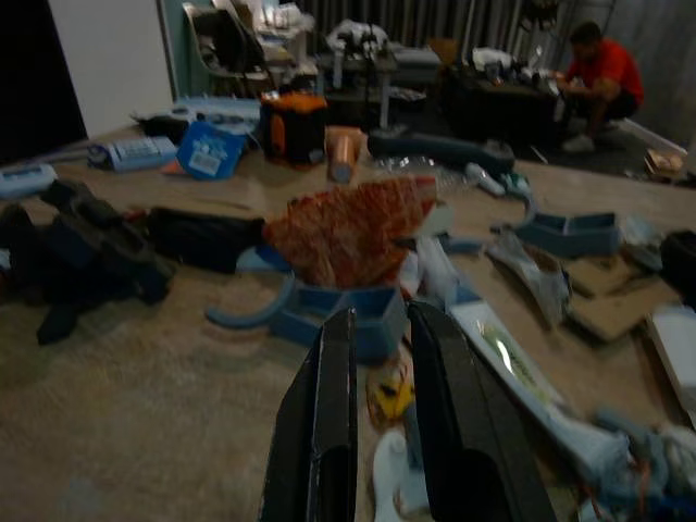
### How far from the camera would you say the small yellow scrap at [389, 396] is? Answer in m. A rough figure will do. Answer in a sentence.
The small yellow scrap at [389, 396] appears at a camera distance of 0.27 meters.

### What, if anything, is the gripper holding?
Nothing appears to be held.

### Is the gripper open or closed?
Slightly open.

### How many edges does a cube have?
Twelve edges.

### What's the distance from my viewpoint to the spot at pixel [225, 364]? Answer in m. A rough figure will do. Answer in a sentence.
From the viewpoint of this photo, the spot at pixel [225, 364] is 0.29 meters away.

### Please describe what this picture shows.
Two dark gripper fingers extend over a cluttered table bearing blue plastic parts, a reddish patterned piece, packaging and other items, while a person in a red shirt sits in the background.

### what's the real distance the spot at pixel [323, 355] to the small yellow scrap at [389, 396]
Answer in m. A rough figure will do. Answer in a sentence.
The estimated distance from the small yellow scrap at [389, 396] to the spot at pixel [323, 355] is 0.20 meters.

